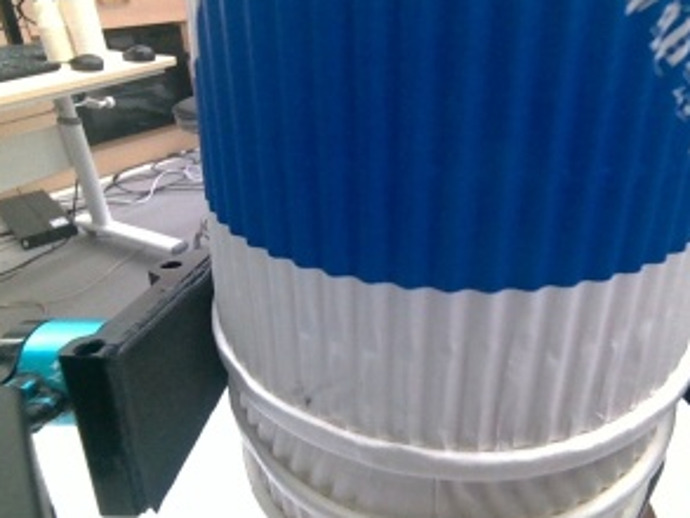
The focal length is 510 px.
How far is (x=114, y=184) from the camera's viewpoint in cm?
242.9

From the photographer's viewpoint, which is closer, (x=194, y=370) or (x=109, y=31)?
(x=194, y=370)

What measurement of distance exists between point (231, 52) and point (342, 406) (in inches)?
1.40

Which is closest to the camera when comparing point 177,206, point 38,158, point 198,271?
point 198,271

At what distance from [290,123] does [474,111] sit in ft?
0.05

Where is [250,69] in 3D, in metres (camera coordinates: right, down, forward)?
(-0.008, -0.017, 0.046)

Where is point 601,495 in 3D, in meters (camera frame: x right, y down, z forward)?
(0.030, 0.028, 0.057)

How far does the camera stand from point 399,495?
5.5 centimetres

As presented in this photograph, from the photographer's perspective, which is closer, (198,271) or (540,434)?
(540,434)

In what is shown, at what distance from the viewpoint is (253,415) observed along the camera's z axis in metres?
0.07

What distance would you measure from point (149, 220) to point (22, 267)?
0.45m

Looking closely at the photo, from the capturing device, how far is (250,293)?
58mm

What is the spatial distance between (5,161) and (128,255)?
43.1 cm

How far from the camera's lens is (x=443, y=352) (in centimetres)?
4.6

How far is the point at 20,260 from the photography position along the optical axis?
1.85 meters

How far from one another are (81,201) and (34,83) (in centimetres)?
100.6

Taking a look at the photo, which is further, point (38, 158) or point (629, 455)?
point (38, 158)

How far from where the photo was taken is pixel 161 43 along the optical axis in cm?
252.4

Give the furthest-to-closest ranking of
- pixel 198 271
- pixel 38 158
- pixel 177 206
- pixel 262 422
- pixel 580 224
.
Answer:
pixel 177 206, pixel 38 158, pixel 198 271, pixel 262 422, pixel 580 224

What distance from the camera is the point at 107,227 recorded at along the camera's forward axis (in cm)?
186.8

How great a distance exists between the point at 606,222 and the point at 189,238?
6.470ft

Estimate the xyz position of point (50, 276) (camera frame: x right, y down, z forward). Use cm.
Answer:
(-93.4, 5.7, 173.2)

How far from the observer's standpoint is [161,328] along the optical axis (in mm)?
75
